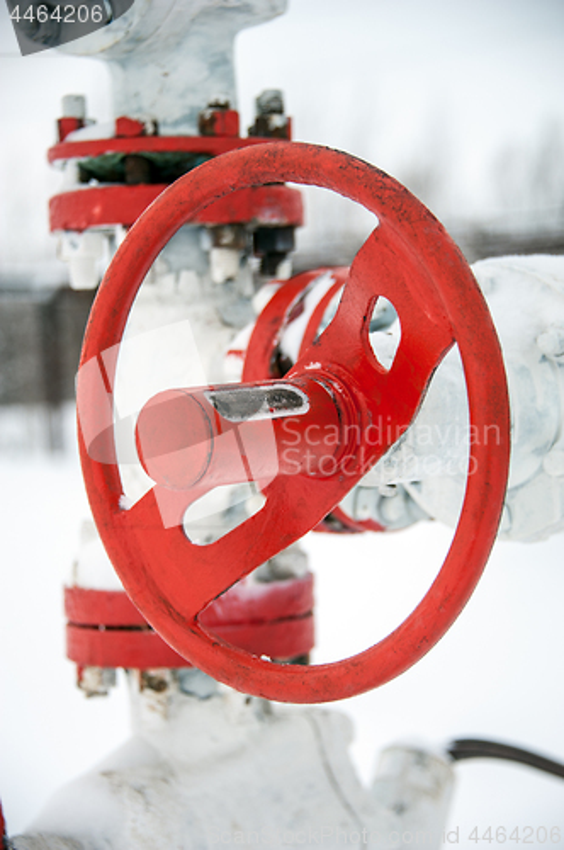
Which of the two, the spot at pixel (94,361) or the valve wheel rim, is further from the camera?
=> the spot at pixel (94,361)
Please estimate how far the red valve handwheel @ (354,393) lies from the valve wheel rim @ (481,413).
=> ~11.7 centimeters
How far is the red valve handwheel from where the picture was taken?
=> ~85.5 centimeters
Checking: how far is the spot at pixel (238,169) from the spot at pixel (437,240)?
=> ~14.7 centimeters
